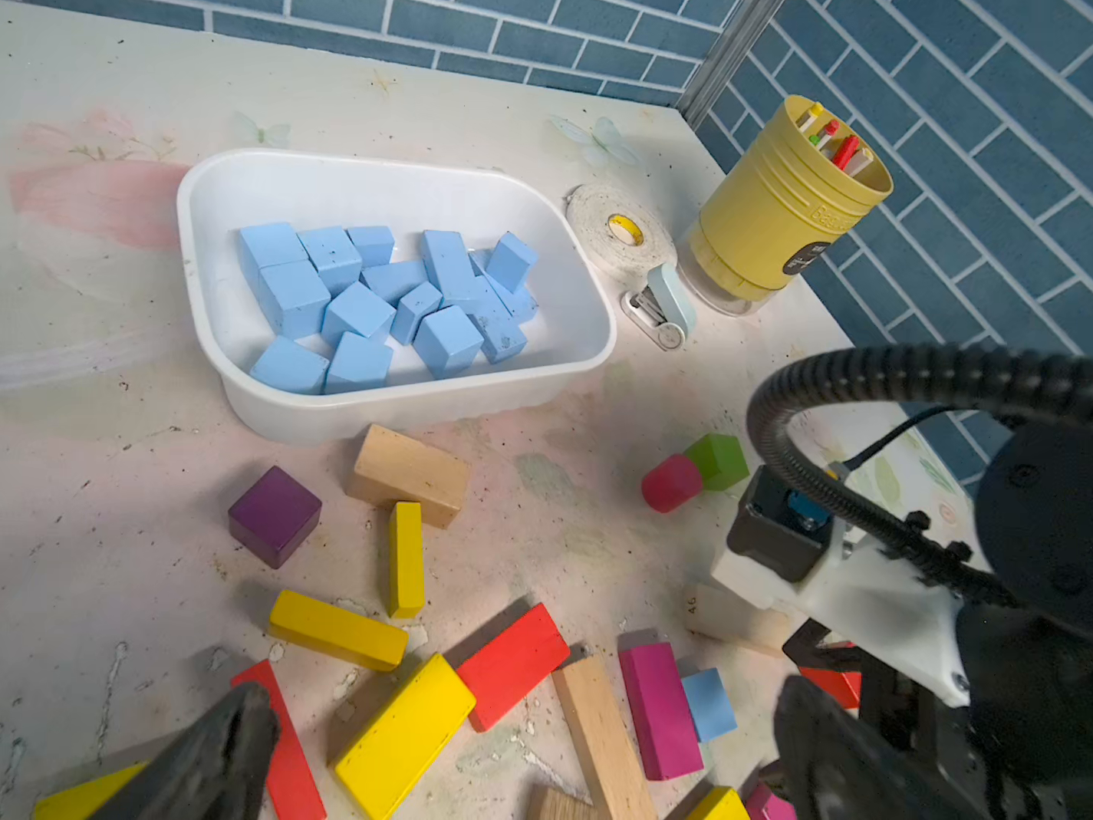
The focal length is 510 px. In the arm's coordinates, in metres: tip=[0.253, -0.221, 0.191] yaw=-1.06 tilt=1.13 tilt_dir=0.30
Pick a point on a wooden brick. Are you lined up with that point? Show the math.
Wooden brick: at (402, 469)
Where the gripper would land if lowered vertically: (367, 738)
Offset right in the picture ≈ -0.001 m
Offset up in the picture ≈ 0.112 m
Picture right, in the arm's axes = (cos(yaw), sin(yaw)) = (cos(-1.06), sin(-1.06)) = (0.489, -0.872)
Picture up, in the arm's axes = (-sin(yaw), cos(yaw)) = (0.872, 0.489)
Move = offset right * picture right + offset up * picture up = -0.001 * (0.489, -0.872) + 0.112 * (0.872, 0.489) = (0.097, 0.056) m
New position = tip + move = (0.253, -0.221) + (0.097, 0.056) = (0.350, -0.165) m
Length of the move = sqrt(0.097^2 + 0.056^2) = 0.112 m
Lined up (within 0.02 m)? 0.112 >= 0.02, so no
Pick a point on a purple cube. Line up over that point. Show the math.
Purple cube: at (274, 515)
Where the gripper would land if lowered vertically: (367, 738)
Offset right in the picture ≈ -0.056 m
Offset up in the picture ≈ 0.081 m
Picture right, in the arm's axes = (cos(yaw), sin(yaw)) = (cos(-1.06), sin(-1.06)) = (0.489, -0.872)
Picture up, in the arm's axes = (-sin(yaw), cos(yaw)) = (0.872, 0.489)
Move = offset right * picture right + offset up * picture up = -0.056 * (0.489, -0.872) + 0.081 * (0.872, 0.489) = (0.043, 0.088) m
New position = tip + move = (0.253, -0.221) + (0.043, 0.088) = (0.296, -0.133) m
Length of the move = sqrt(0.043^2 + 0.088^2) = 0.098 m
Already lined up (within 0.02 m)? 0.098 >= 0.02, so no
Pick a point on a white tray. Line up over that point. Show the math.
White tray: at (254, 185)
Where the gripper would land if lowered vertically: (367, 738)
Offset right in the picture ≈ -0.112 m
Offset up in the picture ≈ 0.251 m
Picture right, in the arm's axes = (cos(yaw), sin(yaw)) = (cos(-1.06), sin(-1.06)) = (0.489, -0.872)
Picture up, in the arm's axes = (-sin(yaw), cos(yaw)) = (0.872, 0.489)
Move = offset right * picture right + offset up * picture up = -0.112 * (0.489, -0.872) + 0.251 * (0.872, 0.489) = (0.164, 0.220) m
New position = tip + move = (0.253, -0.221) + (0.164, 0.220) = (0.417, -0.001) m
Length of the move = sqrt(0.164^2 + 0.220^2) = 0.274 m
Already lined up (within 0.02 m)? 0.274 >= 0.02, so no
